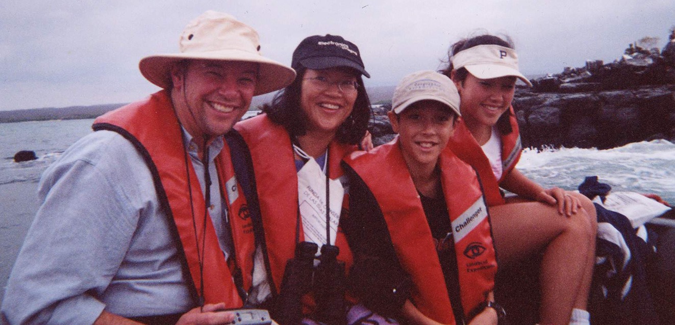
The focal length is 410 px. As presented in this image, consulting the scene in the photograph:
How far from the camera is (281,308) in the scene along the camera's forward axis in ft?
7.00

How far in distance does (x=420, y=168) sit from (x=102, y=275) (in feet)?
5.97

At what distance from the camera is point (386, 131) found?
911cm

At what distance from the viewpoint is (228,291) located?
199 centimetres

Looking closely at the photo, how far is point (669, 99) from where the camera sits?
603 inches

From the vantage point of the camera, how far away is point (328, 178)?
2.56m

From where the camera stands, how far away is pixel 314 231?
2432 millimetres

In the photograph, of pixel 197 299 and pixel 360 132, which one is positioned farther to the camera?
pixel 360 132

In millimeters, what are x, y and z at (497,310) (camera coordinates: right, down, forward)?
(971, 903, 2506)

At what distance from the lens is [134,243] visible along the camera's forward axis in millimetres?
1707

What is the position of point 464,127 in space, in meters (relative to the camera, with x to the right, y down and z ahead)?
(0.89, -0.25, 2.89)

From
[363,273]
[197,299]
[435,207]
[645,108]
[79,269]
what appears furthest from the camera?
[645,108]

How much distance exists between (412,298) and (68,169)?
1.92 m

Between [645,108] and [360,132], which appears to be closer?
[360,132]

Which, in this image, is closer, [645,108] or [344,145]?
[344,145]

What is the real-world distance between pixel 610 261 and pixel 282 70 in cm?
243

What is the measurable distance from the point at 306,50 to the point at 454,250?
60.1 inches

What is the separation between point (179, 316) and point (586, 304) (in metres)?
2.46

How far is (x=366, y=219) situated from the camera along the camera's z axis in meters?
2.45

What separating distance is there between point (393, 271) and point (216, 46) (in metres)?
1.54

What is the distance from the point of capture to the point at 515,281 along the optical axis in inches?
123

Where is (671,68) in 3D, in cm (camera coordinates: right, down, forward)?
(1361, -385, 1681)

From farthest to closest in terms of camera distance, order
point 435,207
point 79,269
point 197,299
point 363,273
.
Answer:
point 435,207, point 363,273, point 197,299, point 79,269
